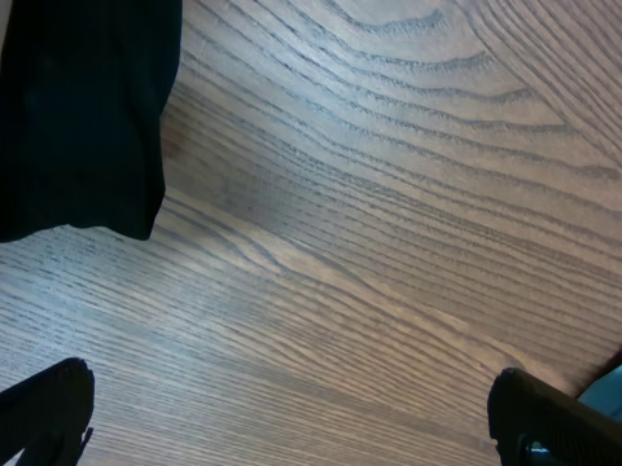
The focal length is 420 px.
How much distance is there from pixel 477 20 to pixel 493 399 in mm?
162

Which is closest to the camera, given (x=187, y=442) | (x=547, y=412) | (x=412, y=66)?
(x=547, y=412)

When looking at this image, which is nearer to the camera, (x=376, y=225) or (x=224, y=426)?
(x=376, y=225)

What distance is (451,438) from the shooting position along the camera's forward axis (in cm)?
30.0

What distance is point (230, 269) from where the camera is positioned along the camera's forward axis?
203mm

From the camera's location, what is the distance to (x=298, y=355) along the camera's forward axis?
23.5 cm

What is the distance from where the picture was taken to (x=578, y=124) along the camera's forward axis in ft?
0.73

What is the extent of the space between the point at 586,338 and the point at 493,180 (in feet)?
0.51

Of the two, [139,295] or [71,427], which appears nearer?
[71,427]

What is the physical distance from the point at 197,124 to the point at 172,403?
0.15 meters

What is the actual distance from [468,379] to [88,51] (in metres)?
0.28

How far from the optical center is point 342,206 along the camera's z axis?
0.673 ft

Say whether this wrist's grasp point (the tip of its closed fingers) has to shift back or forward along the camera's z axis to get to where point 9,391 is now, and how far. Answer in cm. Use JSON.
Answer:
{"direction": "back", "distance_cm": 2.4}

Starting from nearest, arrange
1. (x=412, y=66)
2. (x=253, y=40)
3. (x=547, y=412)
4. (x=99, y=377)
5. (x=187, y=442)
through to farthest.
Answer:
(x=547, y=412) → (x=253, y=40) → (x=412, y=66) → (x=99, y=377) → (x=187, y=442)

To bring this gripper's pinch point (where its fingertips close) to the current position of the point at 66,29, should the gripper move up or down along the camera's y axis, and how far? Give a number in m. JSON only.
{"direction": "up", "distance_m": 0.082}

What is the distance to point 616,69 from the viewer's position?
21.4cm

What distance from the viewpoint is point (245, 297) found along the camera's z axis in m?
0.21

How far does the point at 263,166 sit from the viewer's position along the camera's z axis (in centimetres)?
18.8

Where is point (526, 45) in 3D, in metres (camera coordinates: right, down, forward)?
(0.099, -0.086, 0.197)

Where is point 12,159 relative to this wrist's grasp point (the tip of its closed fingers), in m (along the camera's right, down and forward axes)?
(-0.070, -0.052, 0.006)

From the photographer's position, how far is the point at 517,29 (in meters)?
0.19

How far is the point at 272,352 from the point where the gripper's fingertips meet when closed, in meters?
0.14

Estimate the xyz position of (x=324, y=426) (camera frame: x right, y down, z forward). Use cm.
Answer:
(0.8, 12.1, 26.3)

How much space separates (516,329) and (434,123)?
15.2 centimetres

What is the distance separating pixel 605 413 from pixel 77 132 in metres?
0.37

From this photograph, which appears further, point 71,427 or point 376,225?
point 376,225

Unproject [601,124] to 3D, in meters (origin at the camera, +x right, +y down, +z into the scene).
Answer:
(0.152, -0.057, 0.225)
